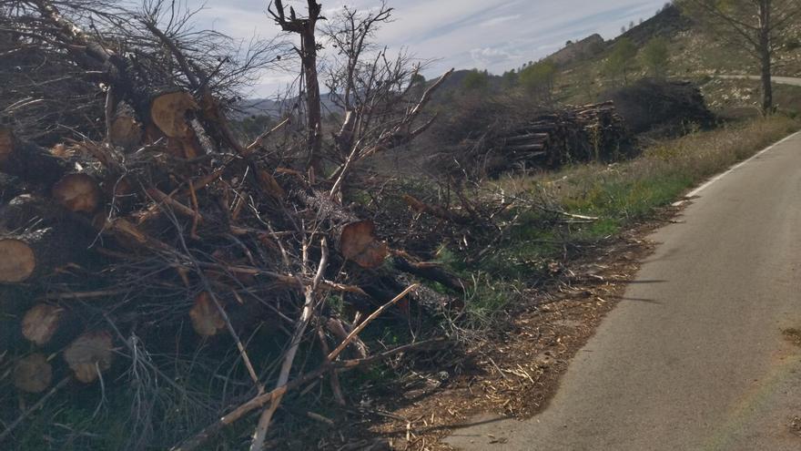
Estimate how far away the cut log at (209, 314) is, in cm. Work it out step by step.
Edge pixels: (196, 297), (216, 334)
Physical size ≈ 30.9 cm
Apparent size = √((216 − 196)² + (334 − 297)²) = 42 px
Focal length ≈ 720 px
Distance = focal length × physical size ÷ apparent size = 720 × 30.9 ÷ 42 = 529.7 cm
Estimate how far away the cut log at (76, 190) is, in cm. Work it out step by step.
Edge pixels: (52, 192), (100, 192)
Physical size ≈ 34.9 cm
Apparent size = 100 − 52 = 48 px
Distance = focal length × physical size ÷ apparent size = 720 × 34.9 ÷ 48 = 523.5 cm
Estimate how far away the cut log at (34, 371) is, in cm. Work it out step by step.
Edge pixels: (32, 353), (32, 393)
Physical size ≈ 26.8 cm
Apparent size = 393 − 353 = 40 px
Distance = focal length × physical size ÷ apparent size = 720 × 26.8 ÷ 40 = 482.4 cm
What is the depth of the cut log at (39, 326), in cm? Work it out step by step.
Edge pixels: (51, 303), (33, 343)
Physical size ≈ 30.2 cm
Apparent size = √((51 − 33)² + (343 − 303)²) = 44 px
Distance = focal length × physical size ÷ apparent size = 720 × 30.2 ÷ 44 = 494.2 cm
